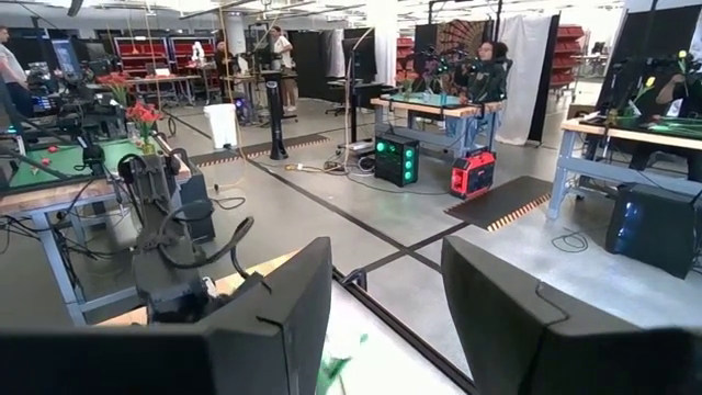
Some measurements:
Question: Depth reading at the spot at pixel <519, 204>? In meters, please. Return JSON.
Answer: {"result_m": 3.63}

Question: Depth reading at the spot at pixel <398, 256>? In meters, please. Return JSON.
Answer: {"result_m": 2.84}

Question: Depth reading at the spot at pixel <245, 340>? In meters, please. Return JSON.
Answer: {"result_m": 0.04}

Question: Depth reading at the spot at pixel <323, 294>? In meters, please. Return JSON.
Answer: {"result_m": 0.08}

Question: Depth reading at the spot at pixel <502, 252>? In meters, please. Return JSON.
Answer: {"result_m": 2.83}

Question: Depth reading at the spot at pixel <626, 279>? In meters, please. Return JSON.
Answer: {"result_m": 2.41}

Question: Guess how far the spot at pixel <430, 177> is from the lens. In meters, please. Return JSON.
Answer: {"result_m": 4.44}

